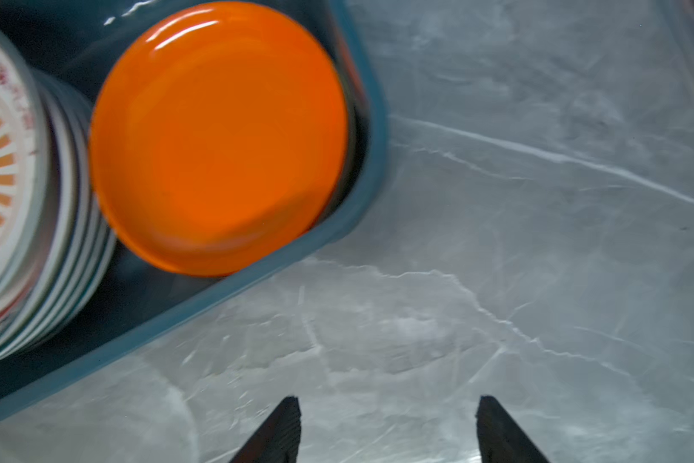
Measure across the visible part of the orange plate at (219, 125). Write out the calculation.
Physical span ≈ 15.0 cm
Opposite edges: (99, 201), (335, 71)
Apparent span = sqrt((335 - 99)^2 + (201 - 71)^2) = 269 px
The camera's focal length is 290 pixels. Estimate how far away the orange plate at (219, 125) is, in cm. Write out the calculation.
Depth = focal length * physical span / apparent span = 290 * 15.0 / 269 = 16.2 cm
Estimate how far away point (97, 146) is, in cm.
16.6
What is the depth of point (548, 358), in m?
0.174
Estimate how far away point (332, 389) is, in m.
0.183
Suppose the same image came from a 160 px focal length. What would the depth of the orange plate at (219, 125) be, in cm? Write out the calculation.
Depth = focal length * physical span / apparent span = 160 * 15.0 / 269 = 8.9 cm
